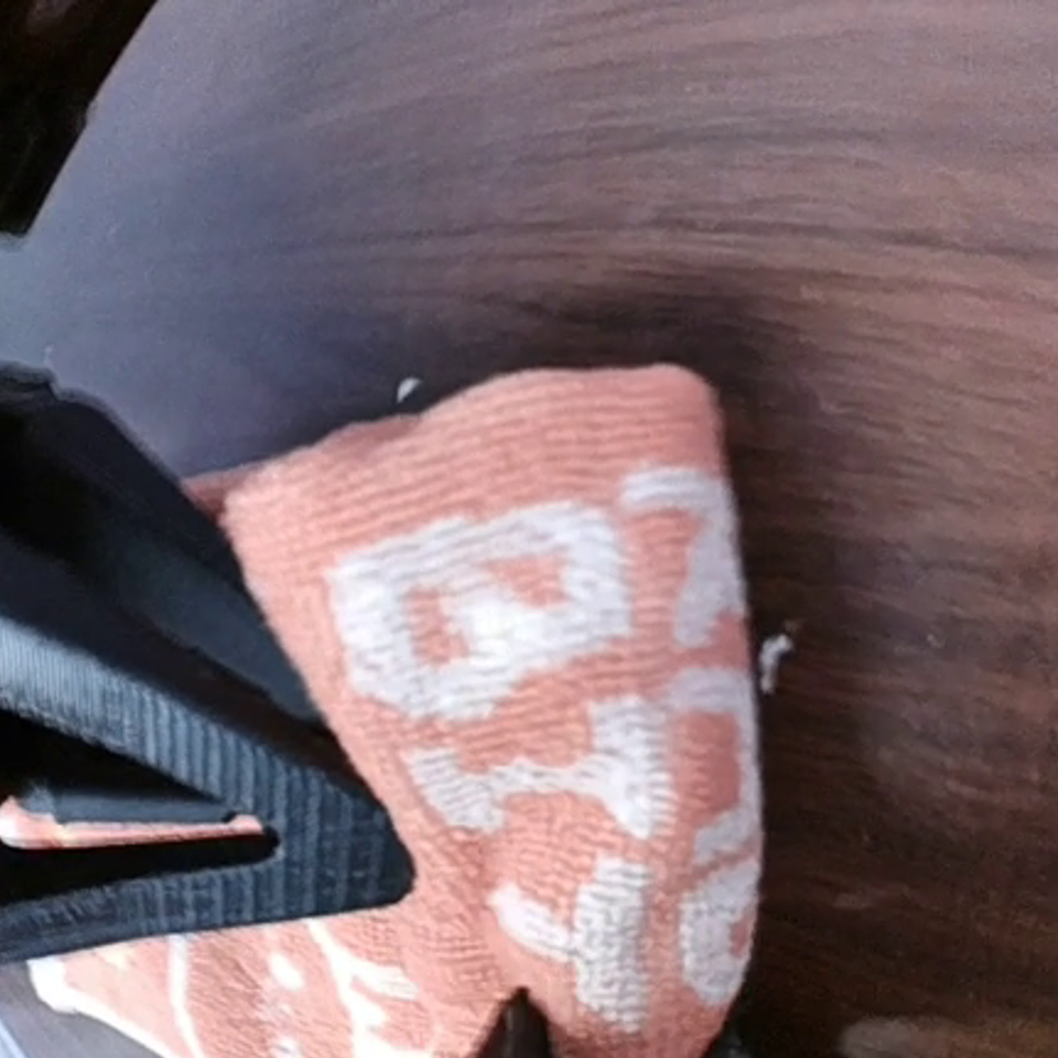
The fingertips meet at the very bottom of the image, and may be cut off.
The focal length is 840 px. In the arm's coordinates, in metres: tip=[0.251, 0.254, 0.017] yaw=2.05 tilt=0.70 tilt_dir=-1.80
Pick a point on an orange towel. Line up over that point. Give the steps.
Orange towel: at (494, 578)
Going straight down, the gripper lands at: (654, 1006)
Offset right in the image ≈ 0.005 m (measured parallel to the ground, though from here the point appears left of the landing spot)
Offset up in the image ≈ 0.054 m
Image right, in the arm's axes = (cos(yaw), sin(yaw)) = (cos(2.05), sin(2.05)) = (-0.461, 0.887)
Image up, in the arm's axes = (-sin(yaw), cos(yaw)) = (-0.887, -0.461)
Move = offset right * image right + offset up * image up = 0.005 * (-0.461, 0.887) + 0.054 * (-0.887, -0.461) = (-0.050, -0.020) m
Target = tip + move = (0.251, 0.254) + (-0.050, -0.020) = (0.201, 0.234) m
Distance to move = sqrt((-0.050)^2 + (-0.020)^2) = 0.054 m
Lined up already (within 0.02 m)? 0.054 >= 0.02, so no
